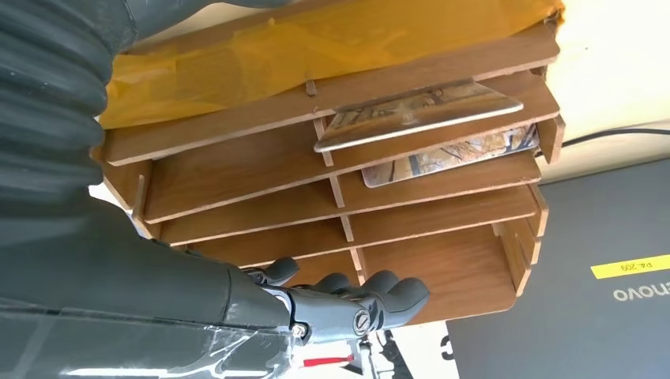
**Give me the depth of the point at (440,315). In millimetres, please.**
230 mm.

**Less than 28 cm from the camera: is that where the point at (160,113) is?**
Yes.

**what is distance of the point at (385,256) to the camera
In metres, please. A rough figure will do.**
0.25 m.

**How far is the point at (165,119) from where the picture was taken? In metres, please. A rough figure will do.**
0.15 m.

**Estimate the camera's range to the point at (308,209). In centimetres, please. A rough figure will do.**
17 cm.

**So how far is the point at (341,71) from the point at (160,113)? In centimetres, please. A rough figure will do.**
8 cm.

